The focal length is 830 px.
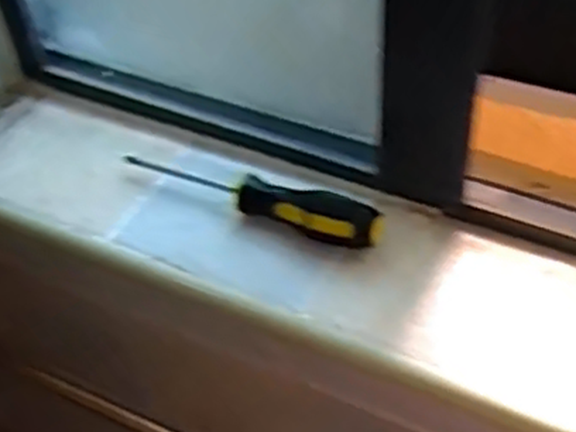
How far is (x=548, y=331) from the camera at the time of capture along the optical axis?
1.634 feet

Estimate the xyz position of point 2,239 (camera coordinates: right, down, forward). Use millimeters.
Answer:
(-213, 18, 631)

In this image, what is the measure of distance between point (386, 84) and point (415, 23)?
0.135 ft

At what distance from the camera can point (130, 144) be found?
63.0 centimetres

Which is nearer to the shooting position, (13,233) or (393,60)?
(393,60)

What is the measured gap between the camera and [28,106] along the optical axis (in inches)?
27.22

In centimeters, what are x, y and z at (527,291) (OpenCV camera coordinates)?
(14.9, 4.7, 50.9)

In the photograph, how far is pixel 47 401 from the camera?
78.7 centimetres

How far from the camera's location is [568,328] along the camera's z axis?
0.49 m

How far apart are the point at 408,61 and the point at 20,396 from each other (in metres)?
0.50

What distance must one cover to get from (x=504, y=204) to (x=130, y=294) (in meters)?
0.28

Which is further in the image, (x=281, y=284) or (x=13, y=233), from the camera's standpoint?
(x=13, y=233)

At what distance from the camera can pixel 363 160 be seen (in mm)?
578

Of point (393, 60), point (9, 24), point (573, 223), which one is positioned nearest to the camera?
point (393, 60)

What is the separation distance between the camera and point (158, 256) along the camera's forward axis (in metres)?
0.57

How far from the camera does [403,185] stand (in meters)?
0.58

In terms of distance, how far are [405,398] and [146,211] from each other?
0.742 ft

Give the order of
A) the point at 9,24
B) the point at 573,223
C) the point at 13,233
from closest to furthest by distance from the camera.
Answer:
1. the point at 573,223
2. the point at 13,233
3. the point at 9,24

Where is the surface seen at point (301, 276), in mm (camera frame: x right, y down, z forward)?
(9, 40, 544)

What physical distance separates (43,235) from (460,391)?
31.4 centimetres

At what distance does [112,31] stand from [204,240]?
189 mm

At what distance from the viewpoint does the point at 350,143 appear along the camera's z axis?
0.58 metres
